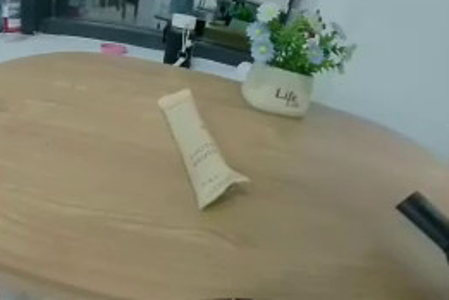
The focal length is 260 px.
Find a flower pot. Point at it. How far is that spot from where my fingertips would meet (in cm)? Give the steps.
Where the fingertips would meet: pixel (245, 287), depth ≈ 11.0 cm
Flower pot: pixel (277, 92), depth ≈ 41.6 cm
Forward = object depth - fingertip depth = 41.6 - 11.0 = 30.6 cm
Right of the fingertips ≈ 7.5 cm
Down from the fingertips ≈ -17.9 cm
Total distance = √(forward² + right² + down²) = √(30.6² + 7.5² + (-17.9)²) = 36.2 cm
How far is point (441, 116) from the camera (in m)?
0.712
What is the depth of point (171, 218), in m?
0.201
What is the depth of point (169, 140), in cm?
29.2
